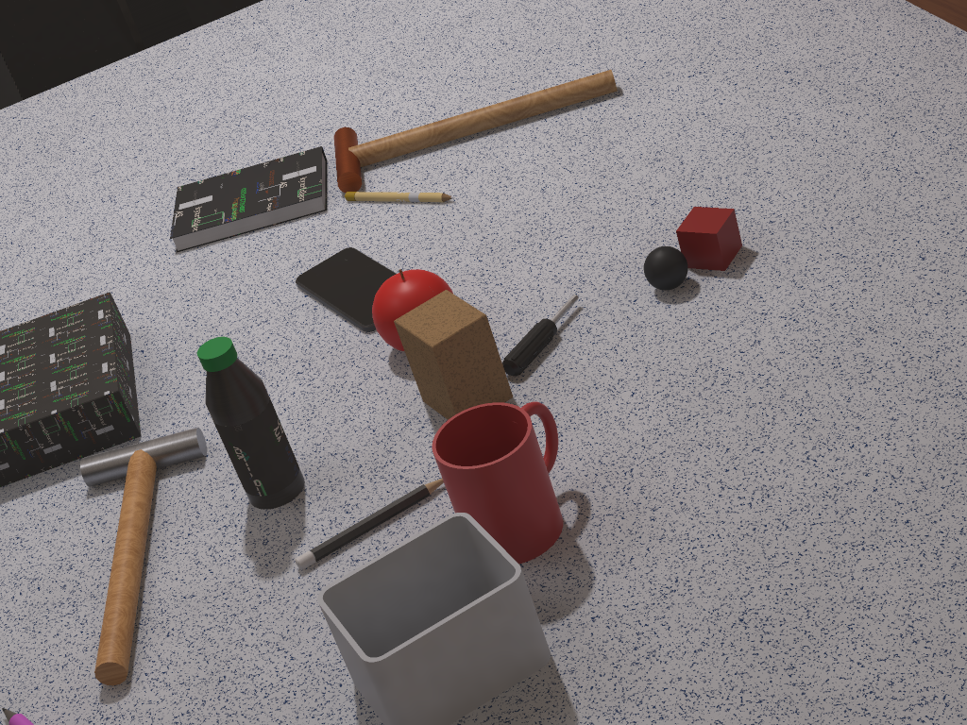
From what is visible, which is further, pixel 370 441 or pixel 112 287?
pixel 112 287

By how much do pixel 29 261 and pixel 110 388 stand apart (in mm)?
435

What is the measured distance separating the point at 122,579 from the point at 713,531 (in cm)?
47.9

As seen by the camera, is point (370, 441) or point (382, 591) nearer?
point (382, 591)

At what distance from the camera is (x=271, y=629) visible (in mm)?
1369

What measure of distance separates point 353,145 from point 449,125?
0.111 metres

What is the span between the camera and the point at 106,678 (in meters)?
1.359

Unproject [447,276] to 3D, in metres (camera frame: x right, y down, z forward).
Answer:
(-0.035, -0.084, 1.722)

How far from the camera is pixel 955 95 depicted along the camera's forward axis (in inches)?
68.41

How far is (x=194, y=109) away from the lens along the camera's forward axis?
2.207m

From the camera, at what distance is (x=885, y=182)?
1645 mm

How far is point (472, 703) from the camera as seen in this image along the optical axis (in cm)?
123.7

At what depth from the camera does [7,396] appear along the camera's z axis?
165.4 centimetres

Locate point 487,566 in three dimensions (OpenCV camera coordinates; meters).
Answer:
(0.003, 0.150, 1.294)

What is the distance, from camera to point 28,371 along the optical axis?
66.13 inches

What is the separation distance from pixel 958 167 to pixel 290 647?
764mm

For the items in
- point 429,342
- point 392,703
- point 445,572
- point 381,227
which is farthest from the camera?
point 381,227
